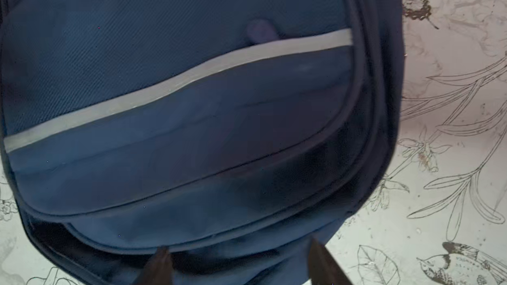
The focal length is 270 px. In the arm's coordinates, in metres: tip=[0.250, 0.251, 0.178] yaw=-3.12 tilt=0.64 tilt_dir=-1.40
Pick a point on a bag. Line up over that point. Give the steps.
Bag: pixel (186, 3)
Where the gripper would land: (249, 218)
Gap right in the image ≈ -0.040 m
Gap up in the image ≈ 0.127 m
Image right, in the arm's axes = (cos(yaw), sin(yaw)) = (cos(-3.12), sin(-3.12)) = (-1.000, -0.022)
Image up, in the arm's axes = (-sin(yaw), cos(yaw)) = (0.022, -1.000)
Move = gap right · image right + gap up · image up = -0.040 · (-1.000, -0.022) + 0.127 · (0.022, -1.000) = (0.043, -0.126) m
Target = tip + move = (0.250, 0.251) + (0.043, -0.126) = (0.293, 0.125) m
Distance to move = √(0.043² + (-0.126)²) = 0.133 m
Lined up already (within 0.02 m)? 0.133 ≥ 0.02, so no
